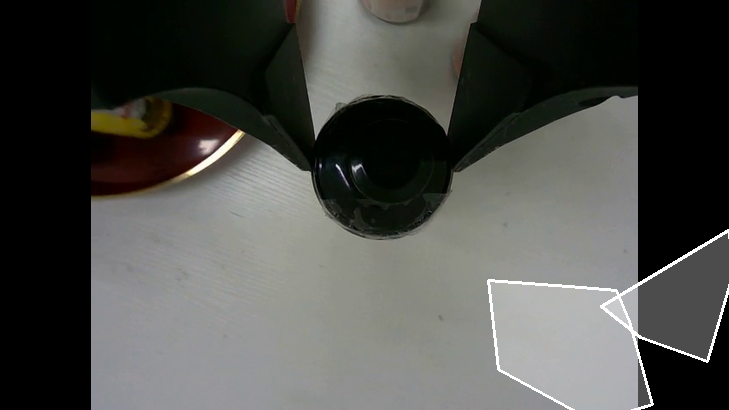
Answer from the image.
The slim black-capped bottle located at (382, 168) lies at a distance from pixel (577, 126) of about 200 mm.
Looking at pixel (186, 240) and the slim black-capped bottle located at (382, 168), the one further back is pixel (186, 240).
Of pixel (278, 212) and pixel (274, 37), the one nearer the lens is pixel (274, 37).
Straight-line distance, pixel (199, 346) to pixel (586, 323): 310 mm.
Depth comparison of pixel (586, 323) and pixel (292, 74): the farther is pixel (586, 323).
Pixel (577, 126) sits 244 mm from the camera.
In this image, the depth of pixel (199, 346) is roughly 265 mm.
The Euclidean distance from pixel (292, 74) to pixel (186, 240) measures 203 mm.
